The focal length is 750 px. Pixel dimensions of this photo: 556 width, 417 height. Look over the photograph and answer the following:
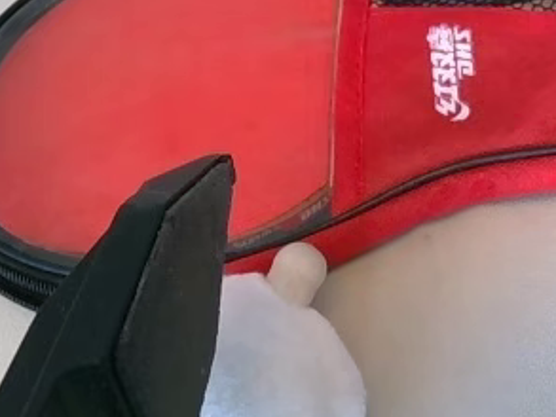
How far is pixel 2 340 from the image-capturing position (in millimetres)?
264

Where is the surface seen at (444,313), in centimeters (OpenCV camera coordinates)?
(5.1, 3.2, 22.5)

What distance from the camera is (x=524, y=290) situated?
0.221 metres

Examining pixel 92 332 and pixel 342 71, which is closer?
pixel 92 332

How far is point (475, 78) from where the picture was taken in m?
0.245

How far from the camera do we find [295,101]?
266 millimetres

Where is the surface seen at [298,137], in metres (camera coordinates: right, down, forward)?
(0.008, -0.024, 0.256)

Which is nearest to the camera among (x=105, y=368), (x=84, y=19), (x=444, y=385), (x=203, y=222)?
(x=105, y=368)

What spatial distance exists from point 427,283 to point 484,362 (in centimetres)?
3.1

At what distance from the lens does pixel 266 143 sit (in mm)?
259

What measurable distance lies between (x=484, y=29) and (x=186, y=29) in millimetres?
118

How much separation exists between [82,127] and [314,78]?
0.288ft

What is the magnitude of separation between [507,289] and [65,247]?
14.4 centimetres

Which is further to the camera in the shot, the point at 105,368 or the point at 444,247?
the point at 444,247

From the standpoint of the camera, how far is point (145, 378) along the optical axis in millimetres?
90

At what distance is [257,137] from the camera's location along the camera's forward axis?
262 millimetres

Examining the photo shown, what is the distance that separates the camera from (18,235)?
26.8 cm
